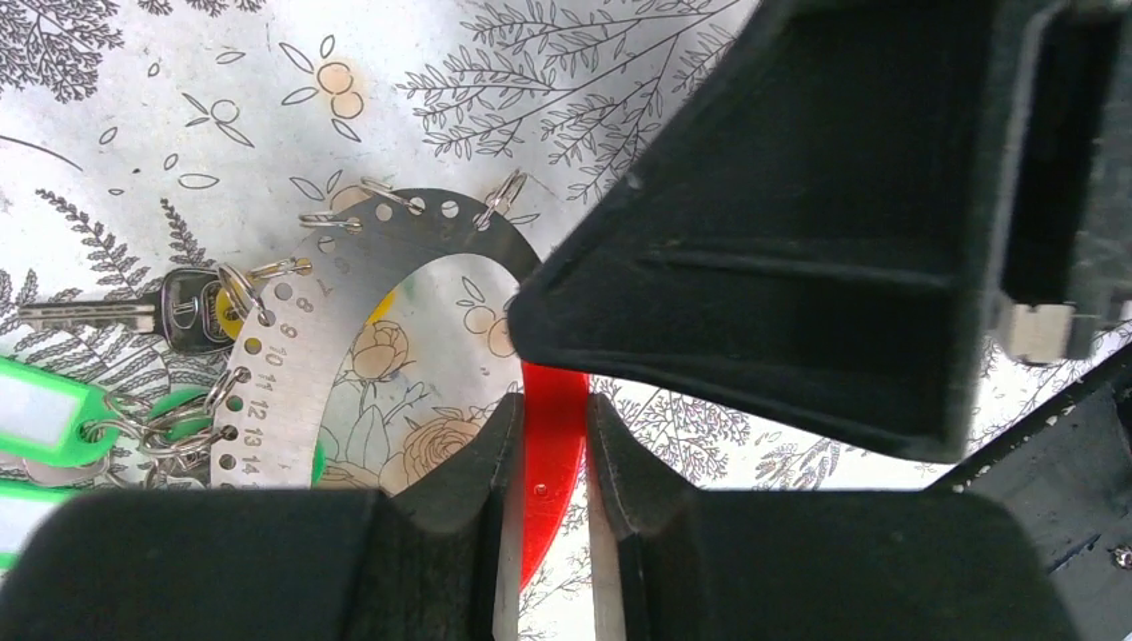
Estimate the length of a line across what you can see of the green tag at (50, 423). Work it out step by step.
Real span ≈ 2.3 cm
Endpoints: (39, 461), (64, 378)
Apparent span = √((64 − 39)² + (461 − 378)²) = 87 px
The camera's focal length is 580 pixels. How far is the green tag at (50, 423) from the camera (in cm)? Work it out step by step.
Distance = focal length × real span / apparent span = 580 × 2.3 / 87 = 15.3 cm
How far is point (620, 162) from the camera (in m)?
0.190
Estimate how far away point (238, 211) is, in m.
0.162
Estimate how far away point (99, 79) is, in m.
0.151
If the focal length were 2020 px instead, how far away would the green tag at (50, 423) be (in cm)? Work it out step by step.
Distance = focal length × real span / apparent span = 2020 × 2.3 / 87 = 53.4 cm
